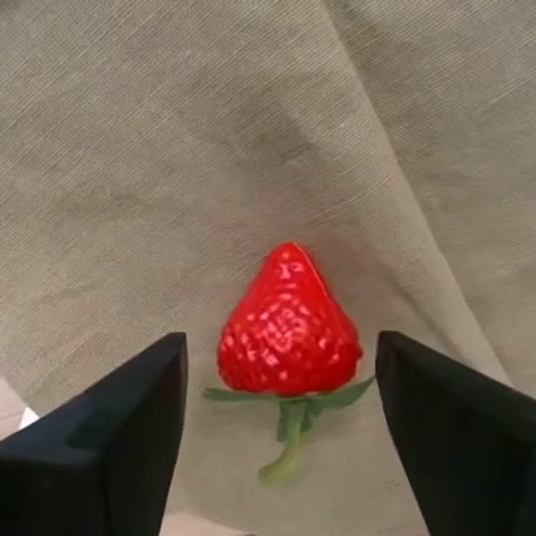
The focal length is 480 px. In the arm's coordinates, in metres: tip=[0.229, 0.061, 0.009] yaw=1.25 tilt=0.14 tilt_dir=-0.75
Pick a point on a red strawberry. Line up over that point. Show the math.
Red strawberry: at (289, 331)
Spot straight below the gripper: (289, 350)
Gap right in the image: about -0.001 m
Gap up in the image: about 0.009 m
Image right, in the arm's axes = (cos(yaw), sin(yaw)) = (cos(1.25), sin(1.25)) = (0.315, 0.949)
Image up, in the arm's axes = (-sin(yaw), cos(yaw)) = (-0.949, 0.315)
Move = gap right * image right + gap up * image up = -0.001 * (0.315, 0.949) + 0.009 * (-0.949, 0.315) = (-0.009, 0.002) m
New position = tip + move = (0.229, 0.061) + (-0.009, 0.002) = (0.220, 0.063) m
Length of the move = sqrt((-0.009)^2 + 0.002^2) = 0.009 m
Already lined up (within 0.02 m)? 0.009 < 0.02, so yes
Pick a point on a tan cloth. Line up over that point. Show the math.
Tan cloth: at (130, 164)
Spot straight below the gripper: (289, 350)
Gap right in the image: about -0.036 m
Gap up in the image: about 0.039 m
Image right, in the arm's axes = (cos(yaw), sin(yaw)) = (cos(1.25), sin(1.25)) = (0.315, 0.949)
Image up, in the arm's axes = (-sin(yaw), cos(yaw)) = (-0.949, 0.315)
Move = gap right * image right + gap up * image up = -0.036 * (0.315, 0.949) + 0.039 * (-0.949, 0.315) = (-0.048, -0.022) m
New position = tip + move = (0.229, 0.061) + (-0.048, -0.022) = (0.181, 0.039) m
Length of the move = sqrt((-0.048)^2 + (-0.022)^2) = 0.053 m
Already lined up (within 0.02 m)? 0.053 >= 0.02, so no
